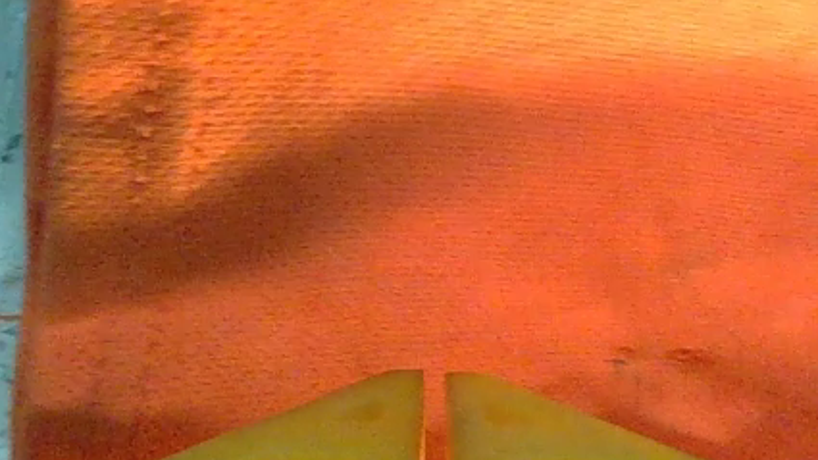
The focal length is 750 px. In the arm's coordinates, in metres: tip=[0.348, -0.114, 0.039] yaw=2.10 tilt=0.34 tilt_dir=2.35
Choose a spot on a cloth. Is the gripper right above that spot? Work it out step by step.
Cloth: at (549, 33)
Spot straight below the gripper: (374, 287)
Offset right in the image ≈ 0.029 m
Offset up in the image ≈ 0.039 m
Image right, in the arm's axes = (cos(yaw), sin(yaw)) = (cos(2.10), sin(2.10)) = (-0.505, 0.863)
Image up, in the arm's axes = (-sin(yaw), cos(yaw)) = (-0.863, -0.505)
Move = offset right × image right + offset up × image up = 0.029 × (-0.505, 0.863) + 0.039 × (-0.863, -0.505) = (-0.048, 0.005) m
Goal = tip + move = (0.348, -0.114) + (-0.048, 0.005) = (0.300, -0.109) m
Length of the move = √((-0.048)² + 0.005²) = 0.048 m
Lined up (within 0.02 m)? 0.048 ≥ 0.02, so no
